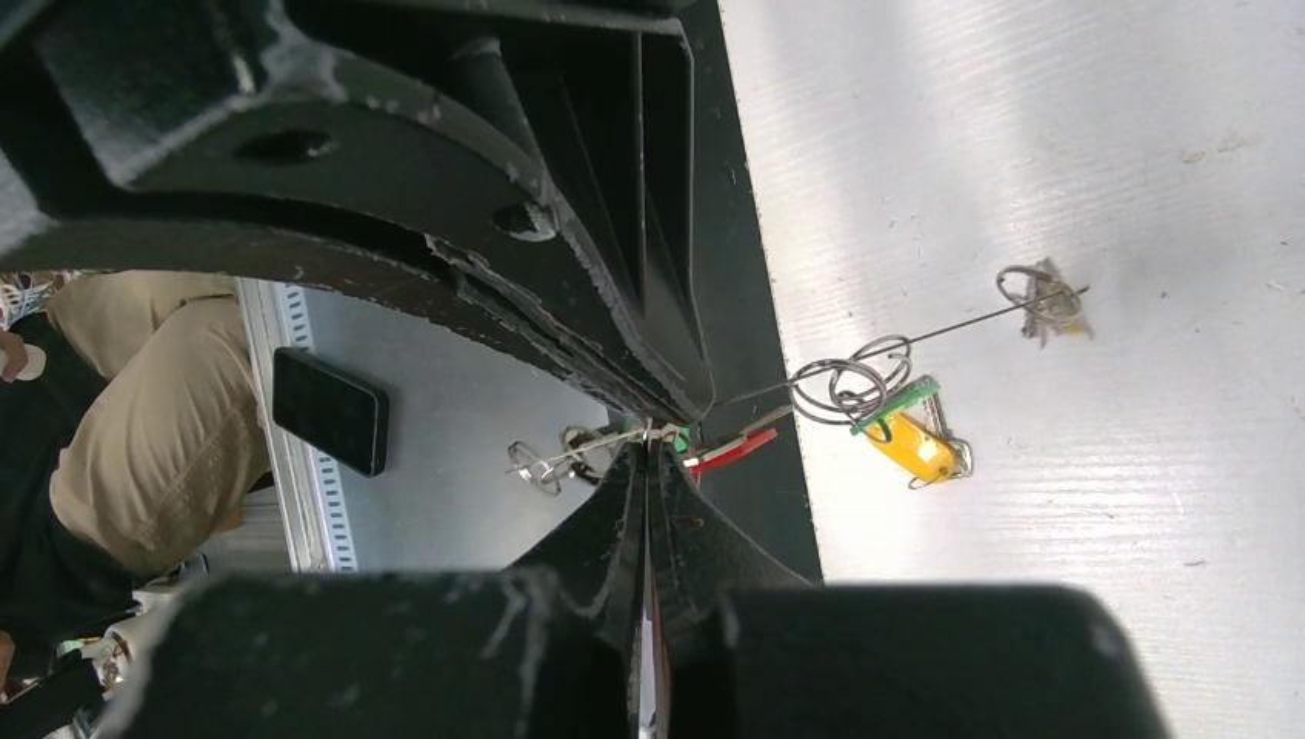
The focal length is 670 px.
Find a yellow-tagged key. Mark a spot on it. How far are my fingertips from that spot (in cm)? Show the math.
Where the fingertips would meet: pixel (647, 454), depth ≈ 14.9 cm
Yellow-tagged key: pixel (913, 447), depth ≈ 33.9 cm
Forward = object depth − fingertip depth = 33.9 − 14.9 = 19.0 cm
Right of the fingertips ≈ 13.4 cm
Down from the fingertips ≈ 1.9 cm
Straight-line distance = √(forward² + right² + down²) = √(19.0² + 13.4² + 1.9²) = 23.3 cm
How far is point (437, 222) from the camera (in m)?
0.079
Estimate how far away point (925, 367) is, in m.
0.333
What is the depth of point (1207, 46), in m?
0.261
